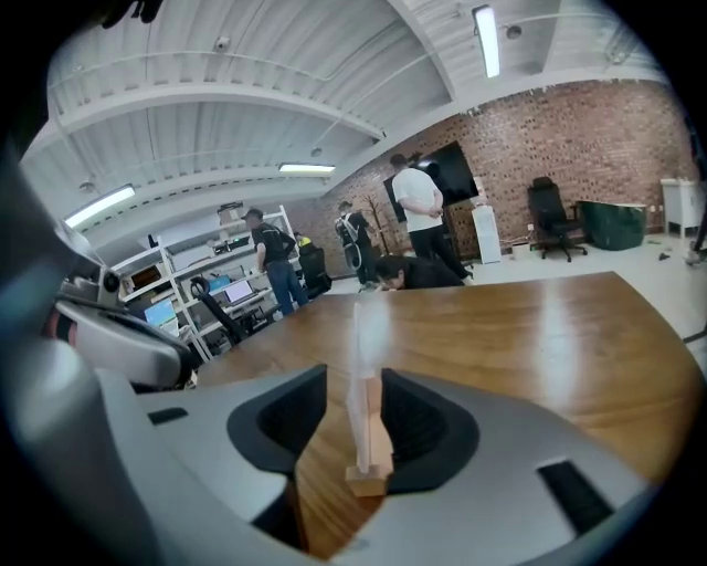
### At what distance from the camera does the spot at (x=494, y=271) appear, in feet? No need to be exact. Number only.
6

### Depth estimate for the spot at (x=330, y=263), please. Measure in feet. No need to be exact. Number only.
16

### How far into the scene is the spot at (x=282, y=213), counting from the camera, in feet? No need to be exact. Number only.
9

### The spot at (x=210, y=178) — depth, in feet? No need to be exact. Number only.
6

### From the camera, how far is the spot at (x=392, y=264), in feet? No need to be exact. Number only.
3

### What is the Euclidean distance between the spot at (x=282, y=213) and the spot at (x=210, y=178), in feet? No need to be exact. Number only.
4

